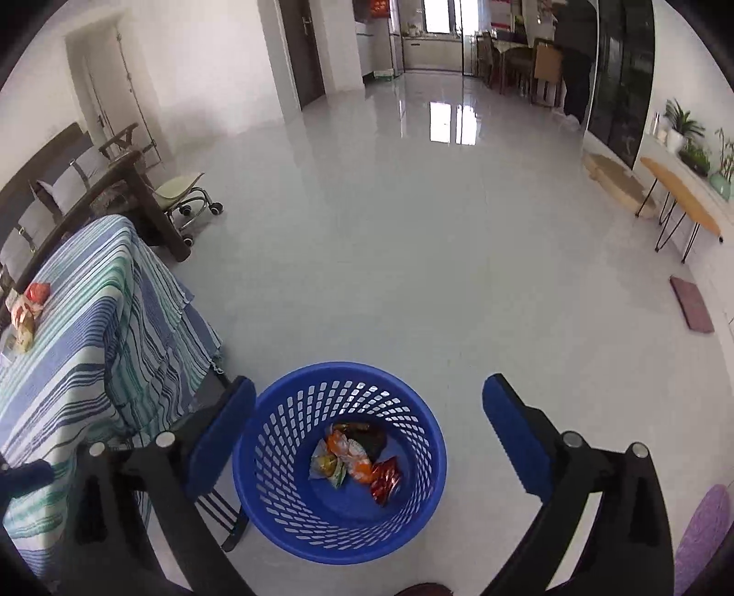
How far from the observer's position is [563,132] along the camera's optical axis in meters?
1.630

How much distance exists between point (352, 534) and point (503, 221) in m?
1.012

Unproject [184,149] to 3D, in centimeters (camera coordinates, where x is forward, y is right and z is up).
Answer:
(221.0, -194.1, 165.4)

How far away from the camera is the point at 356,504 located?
0.412 meters

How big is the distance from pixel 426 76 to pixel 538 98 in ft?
6.178

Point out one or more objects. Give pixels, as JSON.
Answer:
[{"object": "striped desk", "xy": [92, 321]}]

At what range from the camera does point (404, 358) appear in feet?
2.051

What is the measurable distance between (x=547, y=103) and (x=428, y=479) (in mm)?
3927

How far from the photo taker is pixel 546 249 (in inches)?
31.60

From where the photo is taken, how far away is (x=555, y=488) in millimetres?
49

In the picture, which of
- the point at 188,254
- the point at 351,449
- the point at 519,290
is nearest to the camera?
the point at 351,449

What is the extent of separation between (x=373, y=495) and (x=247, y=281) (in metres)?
0.707

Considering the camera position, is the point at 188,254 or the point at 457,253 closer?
the point at 457,253

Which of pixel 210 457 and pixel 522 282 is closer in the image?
pixel 210 457

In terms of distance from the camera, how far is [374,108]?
6.679ft

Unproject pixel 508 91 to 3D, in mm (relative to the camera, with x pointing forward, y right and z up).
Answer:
(2556, 1857, 2779)

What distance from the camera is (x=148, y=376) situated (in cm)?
27.2

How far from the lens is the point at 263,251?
0.922 metres
